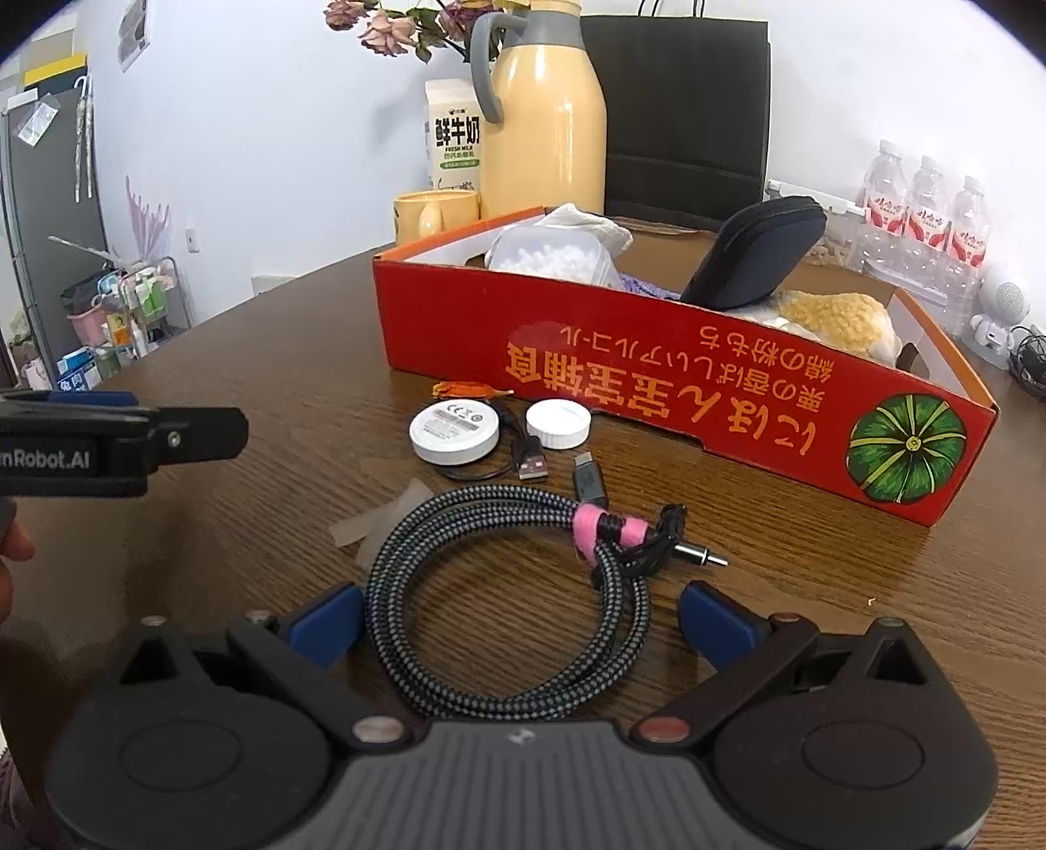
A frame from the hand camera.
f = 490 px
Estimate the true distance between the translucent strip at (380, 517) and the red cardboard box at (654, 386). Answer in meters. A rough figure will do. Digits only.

0.13

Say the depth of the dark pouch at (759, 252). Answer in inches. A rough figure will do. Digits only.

8

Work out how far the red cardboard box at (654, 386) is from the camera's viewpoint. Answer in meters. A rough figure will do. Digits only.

0.21

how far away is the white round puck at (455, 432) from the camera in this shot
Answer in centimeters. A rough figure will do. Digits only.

21

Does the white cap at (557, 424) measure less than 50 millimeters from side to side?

Yes

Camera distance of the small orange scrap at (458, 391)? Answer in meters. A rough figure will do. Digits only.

0.25

